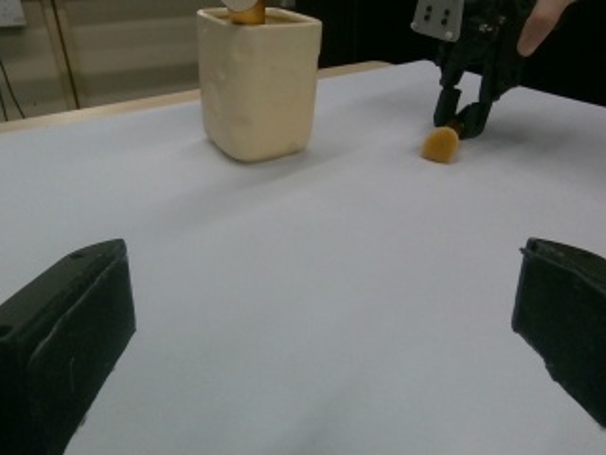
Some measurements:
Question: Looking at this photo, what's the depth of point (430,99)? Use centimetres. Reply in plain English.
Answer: Measured from the camera, point (430,99) is 53.8cm away.

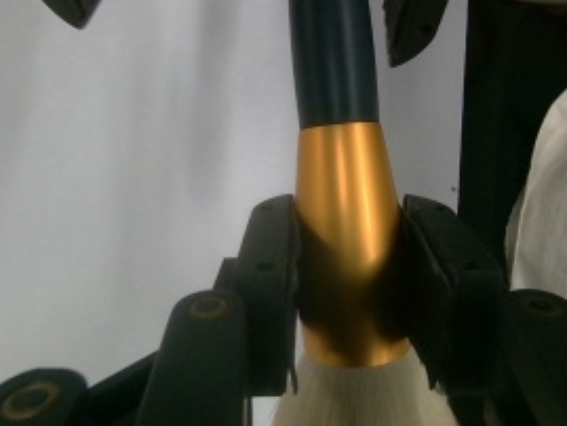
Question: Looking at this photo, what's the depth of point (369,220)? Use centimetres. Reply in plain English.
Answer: Measured from the camera, point (369,220) is 7.8cm away.

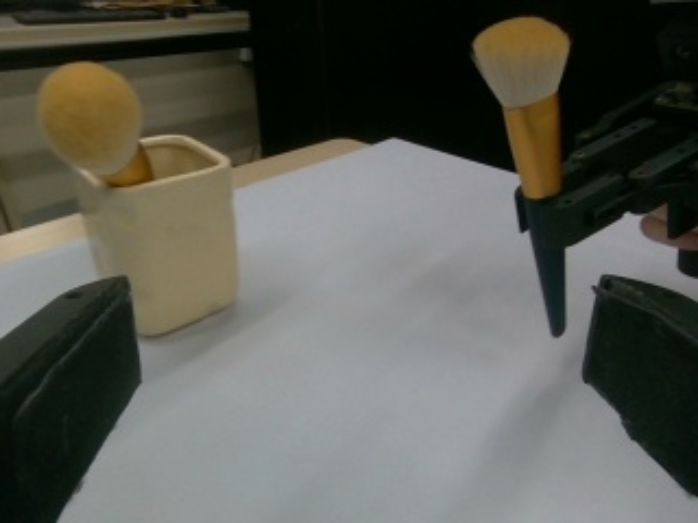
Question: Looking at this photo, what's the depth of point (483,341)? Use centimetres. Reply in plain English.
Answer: Measured from the camera, point (483,341) is 33.0cm away.

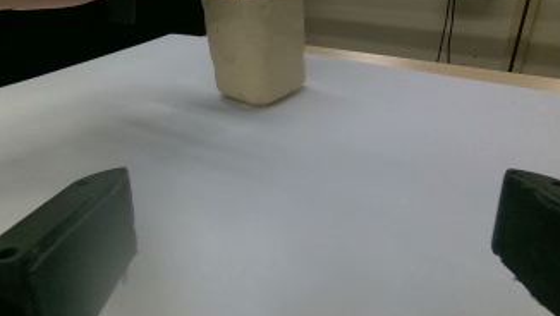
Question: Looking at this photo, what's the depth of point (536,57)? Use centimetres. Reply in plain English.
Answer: Measured from the camera, point (536,57) is 128.0cm away.

